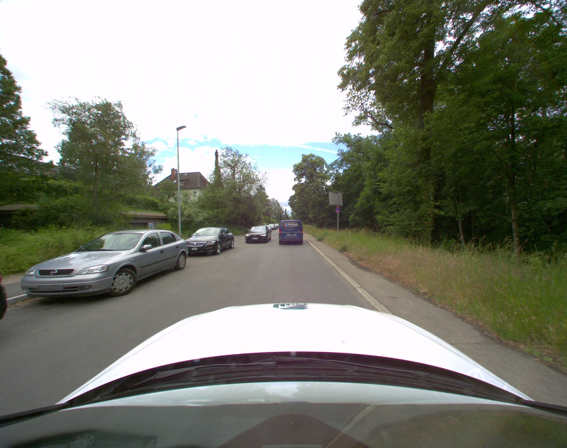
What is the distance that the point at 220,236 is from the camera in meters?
11.6

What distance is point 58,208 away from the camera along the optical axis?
1370cm

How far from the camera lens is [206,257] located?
1000 cm

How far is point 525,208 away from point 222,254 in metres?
16.0

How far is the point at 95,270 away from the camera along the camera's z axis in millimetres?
4346

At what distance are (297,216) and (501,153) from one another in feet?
150

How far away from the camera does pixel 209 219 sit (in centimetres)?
2987

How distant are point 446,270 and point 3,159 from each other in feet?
71.7

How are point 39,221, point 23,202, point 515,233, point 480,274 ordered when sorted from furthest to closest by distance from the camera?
point 23,202 → point 39,221 → point 515,233 → point 480,274

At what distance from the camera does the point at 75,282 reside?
13.3 feet

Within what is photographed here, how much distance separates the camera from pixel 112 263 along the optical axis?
4553 millimetres

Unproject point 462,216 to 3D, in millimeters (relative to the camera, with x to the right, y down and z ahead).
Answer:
(13158, -502, 15921)

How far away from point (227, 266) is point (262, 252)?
154 inches

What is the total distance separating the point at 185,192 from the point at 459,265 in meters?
41.7

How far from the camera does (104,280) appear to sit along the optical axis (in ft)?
14.1

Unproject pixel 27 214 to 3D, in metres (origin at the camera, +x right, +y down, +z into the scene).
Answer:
(-17.32, -0.57, 14.14)

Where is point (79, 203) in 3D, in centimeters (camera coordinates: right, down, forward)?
(-1320, -122, 1345)

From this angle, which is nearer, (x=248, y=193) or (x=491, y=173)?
(x=491, y=173)

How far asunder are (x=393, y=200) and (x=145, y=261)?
9707 millimetres

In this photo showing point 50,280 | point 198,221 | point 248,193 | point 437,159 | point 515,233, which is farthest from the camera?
point 248,193

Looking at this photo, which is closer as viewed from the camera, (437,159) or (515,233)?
(437,159)

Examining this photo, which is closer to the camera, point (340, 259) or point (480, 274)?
point (480, 274)

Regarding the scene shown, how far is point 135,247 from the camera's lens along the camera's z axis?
5308 mm
